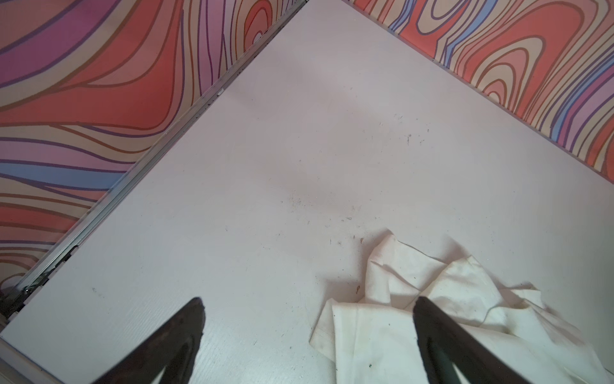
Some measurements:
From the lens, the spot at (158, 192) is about 290 millimeters away.
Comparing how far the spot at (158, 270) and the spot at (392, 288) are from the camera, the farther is the spot at (392, 288).
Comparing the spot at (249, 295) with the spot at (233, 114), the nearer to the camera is the spot at (249, 295).
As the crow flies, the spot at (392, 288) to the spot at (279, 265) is 165 millimeters.
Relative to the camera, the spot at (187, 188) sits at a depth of 299 millimeters.
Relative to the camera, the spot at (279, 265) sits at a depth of 291 millimeters.
